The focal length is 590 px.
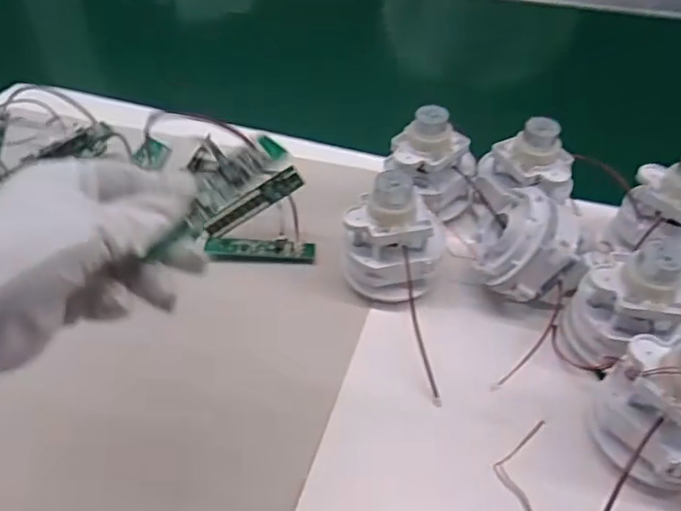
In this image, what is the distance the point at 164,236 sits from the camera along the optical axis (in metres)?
0.25

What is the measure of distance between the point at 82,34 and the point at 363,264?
104.3 cm

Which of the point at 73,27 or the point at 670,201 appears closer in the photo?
the point at 670,201

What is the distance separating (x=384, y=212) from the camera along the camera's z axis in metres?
0.38

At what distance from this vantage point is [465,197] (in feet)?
1.53

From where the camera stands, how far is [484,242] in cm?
40.8

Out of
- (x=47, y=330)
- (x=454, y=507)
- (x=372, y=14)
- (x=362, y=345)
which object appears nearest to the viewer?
(x=47, y=330)

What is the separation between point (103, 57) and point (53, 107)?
801 mm

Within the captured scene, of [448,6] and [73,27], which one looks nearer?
[73,27]

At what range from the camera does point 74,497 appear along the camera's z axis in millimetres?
303

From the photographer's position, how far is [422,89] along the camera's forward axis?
211.4cm

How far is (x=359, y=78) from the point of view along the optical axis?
182.7 cm

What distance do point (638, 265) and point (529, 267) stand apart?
0.06 metres

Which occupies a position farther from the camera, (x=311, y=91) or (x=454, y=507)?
(x=311, y=91)

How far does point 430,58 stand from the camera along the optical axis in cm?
204.9

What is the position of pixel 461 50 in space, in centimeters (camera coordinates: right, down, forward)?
(40.8, -68.8, 198.8)

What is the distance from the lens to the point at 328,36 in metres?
1.68

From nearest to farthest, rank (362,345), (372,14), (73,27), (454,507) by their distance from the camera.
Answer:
(454,507) < (362,345) < (73,27) < (372,14)

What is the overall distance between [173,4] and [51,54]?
376 millimetres

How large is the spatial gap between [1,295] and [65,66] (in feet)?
3.60

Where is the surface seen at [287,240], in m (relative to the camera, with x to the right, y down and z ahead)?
(-0.040, -0.011, 0.441)

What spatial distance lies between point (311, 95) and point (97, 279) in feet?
5.28

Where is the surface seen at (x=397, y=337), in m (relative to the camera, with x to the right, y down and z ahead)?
(0.038, 0.054, 0.387)
